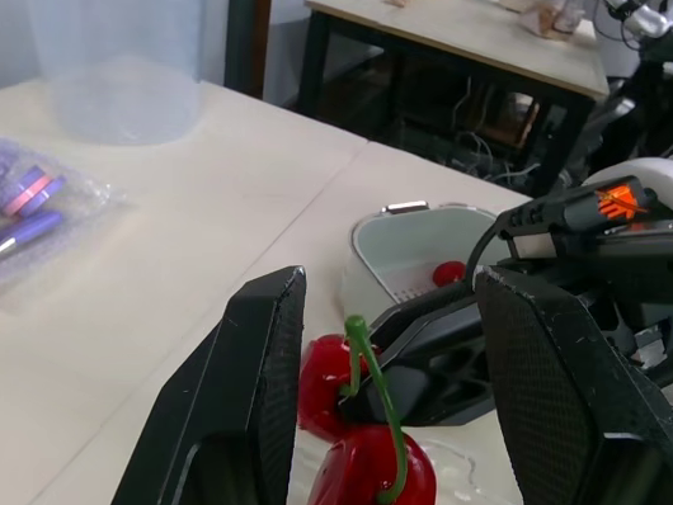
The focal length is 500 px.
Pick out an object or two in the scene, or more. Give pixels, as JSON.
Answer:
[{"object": "single red cherry", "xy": [450, 273]}, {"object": "white colander", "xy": [382, 256]}]

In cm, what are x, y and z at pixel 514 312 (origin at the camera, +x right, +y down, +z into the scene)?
(2.9, 1.0, 8.0)

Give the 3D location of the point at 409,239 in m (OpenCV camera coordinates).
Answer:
(0.062, -0.011, 0.426)

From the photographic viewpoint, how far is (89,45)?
0.484 m

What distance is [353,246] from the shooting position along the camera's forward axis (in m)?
0.345

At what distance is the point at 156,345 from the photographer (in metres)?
0.346

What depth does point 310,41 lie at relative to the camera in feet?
4.105

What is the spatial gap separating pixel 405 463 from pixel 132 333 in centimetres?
29.7

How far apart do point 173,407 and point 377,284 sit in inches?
10.47

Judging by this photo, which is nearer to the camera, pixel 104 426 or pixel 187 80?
pixel 104 426

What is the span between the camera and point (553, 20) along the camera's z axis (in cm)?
137.9

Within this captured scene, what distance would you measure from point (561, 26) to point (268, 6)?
0.829m

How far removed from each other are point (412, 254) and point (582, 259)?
1.010 ft

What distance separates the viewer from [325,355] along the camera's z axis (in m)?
0.110

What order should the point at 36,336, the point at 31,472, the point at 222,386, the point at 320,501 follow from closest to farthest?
the point at 222,386
the point at 320,501
the point at 31,472
the point at 36,336

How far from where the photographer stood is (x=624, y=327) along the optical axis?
0.126 metres

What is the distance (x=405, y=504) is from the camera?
0.095 metres

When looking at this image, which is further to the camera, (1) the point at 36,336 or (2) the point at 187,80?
(2) the point at 187,80
